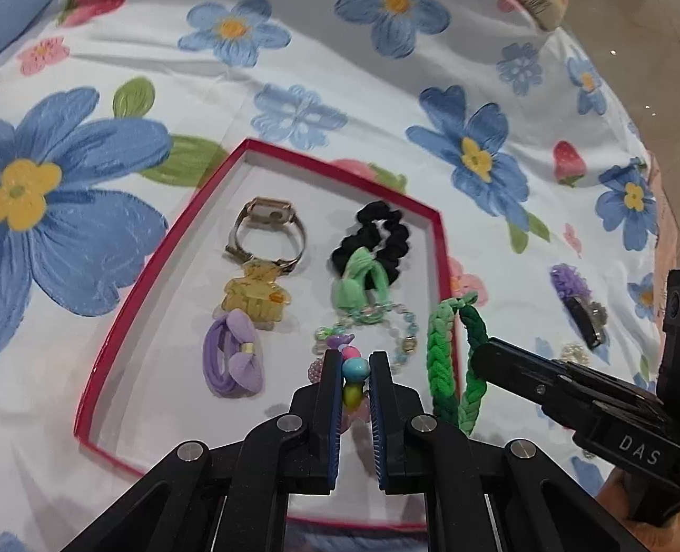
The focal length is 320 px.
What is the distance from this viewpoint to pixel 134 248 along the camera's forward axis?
189 millimetres

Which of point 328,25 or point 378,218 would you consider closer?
point 378,218

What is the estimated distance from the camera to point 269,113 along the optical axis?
0.334 meters

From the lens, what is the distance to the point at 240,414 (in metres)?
0.165

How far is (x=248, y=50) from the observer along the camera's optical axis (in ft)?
1.064

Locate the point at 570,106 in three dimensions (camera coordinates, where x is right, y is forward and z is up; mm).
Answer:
(474, 482, 357)

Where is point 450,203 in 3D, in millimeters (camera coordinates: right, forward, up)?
(136, 380, 90)

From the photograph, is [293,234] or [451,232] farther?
[451,232]

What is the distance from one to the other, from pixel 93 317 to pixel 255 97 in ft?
0.963

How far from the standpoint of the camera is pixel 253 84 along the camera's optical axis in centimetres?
32.4

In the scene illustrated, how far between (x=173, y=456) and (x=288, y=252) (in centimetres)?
19.9

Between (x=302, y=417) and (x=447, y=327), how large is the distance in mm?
96

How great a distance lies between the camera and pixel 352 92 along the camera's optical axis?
0.394 meters

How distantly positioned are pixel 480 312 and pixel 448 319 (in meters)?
0.169

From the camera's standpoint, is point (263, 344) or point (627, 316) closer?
point (263, 344)

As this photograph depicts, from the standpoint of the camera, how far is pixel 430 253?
1.009 ft

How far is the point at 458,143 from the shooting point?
1.560ft

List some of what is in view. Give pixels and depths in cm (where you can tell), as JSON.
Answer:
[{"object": "gold watch", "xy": [266, 232], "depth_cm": 25.6}, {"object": "white bedsheet", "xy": [316, 58], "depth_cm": 36.8}, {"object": "purple bow hair tie", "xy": [235, 355]}, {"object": "shallow red-rimmed tray", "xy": [122, 311], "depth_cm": 14.8}, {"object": "yellow bear-shaped clip", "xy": [253, 294], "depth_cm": 19.1}]
